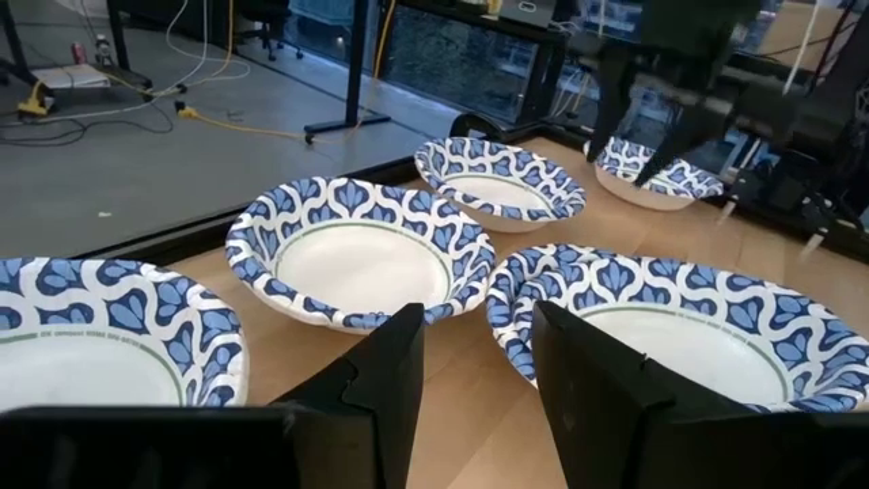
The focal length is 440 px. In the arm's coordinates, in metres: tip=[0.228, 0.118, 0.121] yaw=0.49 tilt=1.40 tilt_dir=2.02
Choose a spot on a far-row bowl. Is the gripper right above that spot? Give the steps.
Far-row bowl: at (360, 251)
Where the gripper would land: below the picture
Error right in the picture: about -0.050 m
Error up in the picture: about 0.224 m
Picture right, in the arm's axes = (cos(yaw), sin(yaw)) = (cos(0.49), sin(0.49)) = (0.882, 0.471)
Picture up, in the arm's axes = (-sin(yaw), cos(yaw)) = (-0.471, 0.882)
Move = error right * picture right + error up * picture up = -0.050 * (0.882, 0.471) + 0.224 * (-0.471, 0.882) = (-0.150, 0.174) m
Target = tip + move = (0.228, 0.118) + (-0.150, 0.174) = (0.078, 0.292) m
Length of the move = sqrt((-0.150)^2 + 0.174^2) = 0.230 m
Lined up (within 0.02 m)? 0.230 >= 0.02, so no
